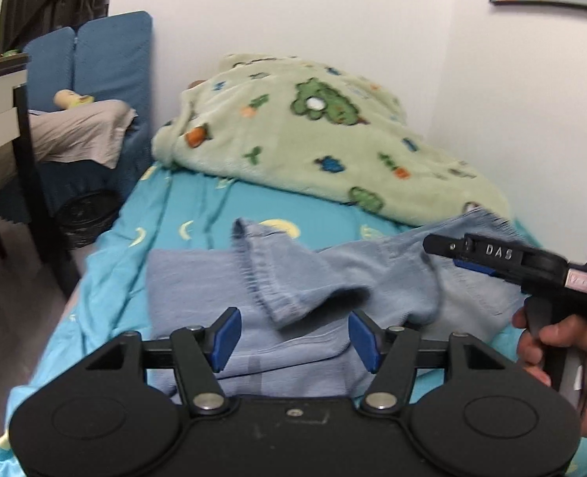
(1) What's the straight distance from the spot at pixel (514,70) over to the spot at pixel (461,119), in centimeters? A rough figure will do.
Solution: approx. 35 cm
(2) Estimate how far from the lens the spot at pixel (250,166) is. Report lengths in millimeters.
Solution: approx. 581 mm
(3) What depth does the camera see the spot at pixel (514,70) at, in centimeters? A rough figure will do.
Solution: approx. 64 cm
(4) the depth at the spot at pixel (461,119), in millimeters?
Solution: approx. 983 mm
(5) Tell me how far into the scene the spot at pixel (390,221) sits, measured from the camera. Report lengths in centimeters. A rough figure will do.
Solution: approx. 58 cm
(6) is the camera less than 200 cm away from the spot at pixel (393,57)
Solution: yes
